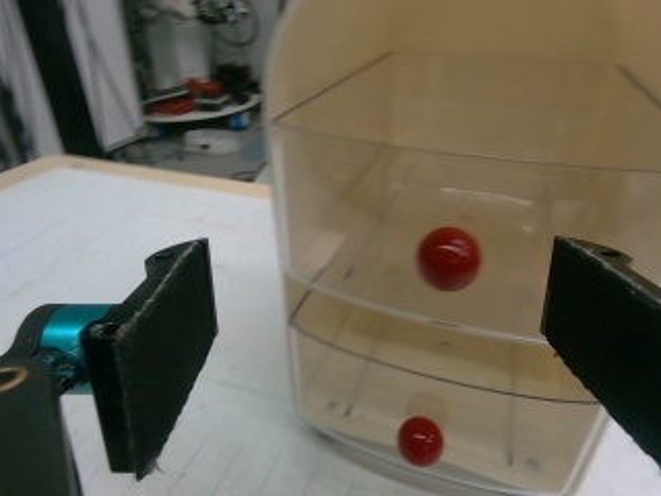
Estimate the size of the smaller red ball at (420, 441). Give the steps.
Real size ≈ 1.6 cm
Endpoints: (420, 418), (420, 466)
Size in the image = 466 − 418 = 48 px
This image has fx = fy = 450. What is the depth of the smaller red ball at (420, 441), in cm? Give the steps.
Depth = focal length × real size ÷ size in the image = 450 × 1.6 ÷ 48 = 15.0 cm
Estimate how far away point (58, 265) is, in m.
0.366
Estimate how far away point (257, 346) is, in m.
0.284
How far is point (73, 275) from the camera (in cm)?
35.2
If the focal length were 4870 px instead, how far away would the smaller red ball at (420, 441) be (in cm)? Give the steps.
Depth = focal length × real size ÷ size in the image = 4870 × 1.6 ÷ 48 = 162.3 cm
